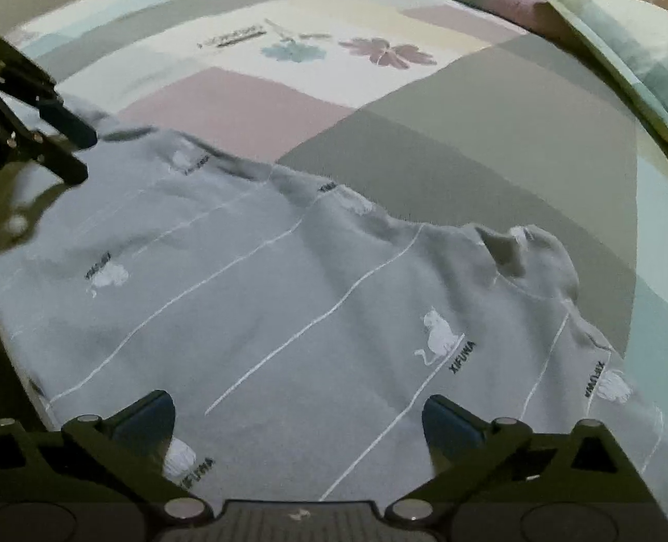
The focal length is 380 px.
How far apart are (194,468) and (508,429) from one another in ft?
0.356

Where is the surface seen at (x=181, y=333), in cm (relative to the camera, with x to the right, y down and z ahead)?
(-6.5, 2.6, 15.6)

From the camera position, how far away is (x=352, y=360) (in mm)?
155

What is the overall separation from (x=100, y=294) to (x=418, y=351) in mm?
152

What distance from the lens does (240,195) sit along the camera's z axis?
20.9 centimetres

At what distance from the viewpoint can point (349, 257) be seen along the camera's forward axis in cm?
18.6

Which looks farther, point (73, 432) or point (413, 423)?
point (413, 423)

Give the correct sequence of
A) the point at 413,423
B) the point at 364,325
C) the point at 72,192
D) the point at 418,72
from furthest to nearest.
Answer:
the point at 418,72
the point at 72,192
the point at 364,325
the point at 413,423

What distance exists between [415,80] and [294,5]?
32.7 centimetres

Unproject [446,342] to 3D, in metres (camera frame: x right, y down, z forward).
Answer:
(0.050, 0.031, 0.162)

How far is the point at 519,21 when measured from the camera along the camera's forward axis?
2.098 feet

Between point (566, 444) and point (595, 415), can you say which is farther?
point (595, 415)

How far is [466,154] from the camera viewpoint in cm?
26.5

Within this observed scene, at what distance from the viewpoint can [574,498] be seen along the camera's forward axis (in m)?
0.047

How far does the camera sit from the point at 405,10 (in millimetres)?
555

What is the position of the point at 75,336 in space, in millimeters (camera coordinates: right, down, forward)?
(-120, 28, 149)

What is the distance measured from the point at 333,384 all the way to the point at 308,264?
0.198 feet

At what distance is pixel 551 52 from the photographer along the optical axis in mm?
538

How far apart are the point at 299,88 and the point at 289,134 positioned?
0.084 meters

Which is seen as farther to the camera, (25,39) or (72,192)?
(25,39)

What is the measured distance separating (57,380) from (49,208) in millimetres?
128

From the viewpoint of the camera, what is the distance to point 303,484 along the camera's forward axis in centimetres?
12.3

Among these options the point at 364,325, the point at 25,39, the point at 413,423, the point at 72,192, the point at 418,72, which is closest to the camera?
the point at 413,423
